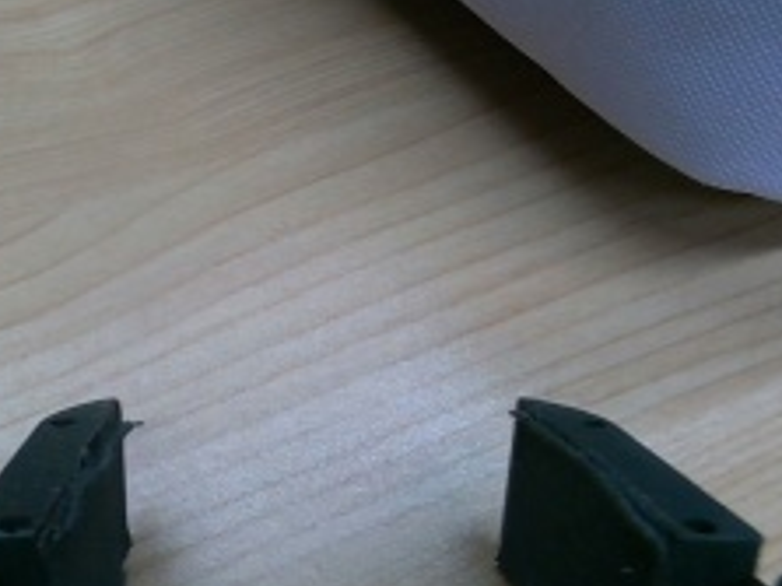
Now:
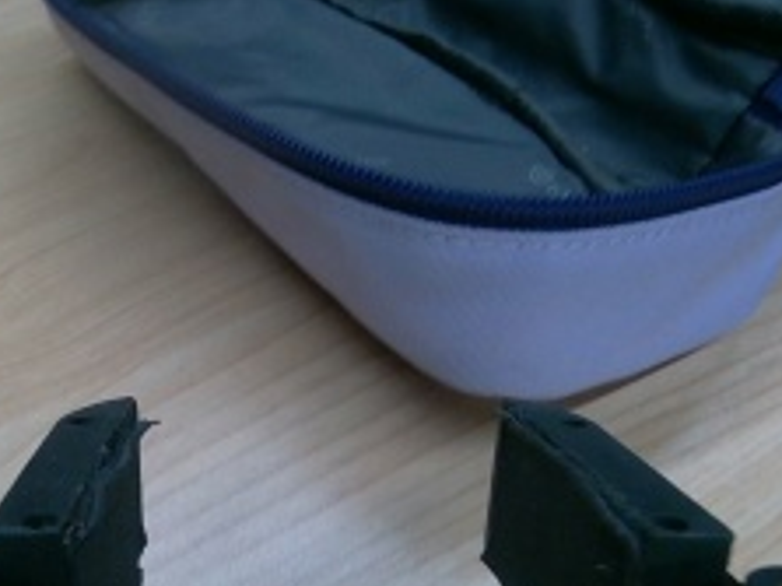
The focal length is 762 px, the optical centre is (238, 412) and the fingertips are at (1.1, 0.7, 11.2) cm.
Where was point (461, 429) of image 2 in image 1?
[677, 247]
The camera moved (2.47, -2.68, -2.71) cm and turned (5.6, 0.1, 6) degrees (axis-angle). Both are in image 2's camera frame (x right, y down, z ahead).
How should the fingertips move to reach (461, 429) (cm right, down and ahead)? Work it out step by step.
Match in image 1: (677, 247)
Lens distortion: small
Without the rotation = (677, 247) rotated by (-5.6, -0.1, -6) degrees = (652, 280)
Parallax in x = 652 − 461 = 191 px
Pixels from centre = 652 − 238 = 414 px
Depth = (focal length × move right − pixels from centre × move ahead) / parallax = (762 × 2.47 − 414 × (-2.71)) / 191 = (1882.14 − (-1121.94)) / 191 = 3004.08 / 191 = 15.7 cm
Right of the camera = (x − centre x) × depth / focal length = (461 − 238) × 15.7 / 762 = 4.6 cm
Down from the camera = (y − centre y) × depth / focal length = (429 − 412) × 15.7 / 762 = 0.4 cm
From the fingertips = (right, down, depth) − fingertips = (4.6, 0.4, 15.7) − (1.1, 0.7, 11.2) = (3.5, -0.3, 4.5) cm
Is that point where the fingertips would close? no
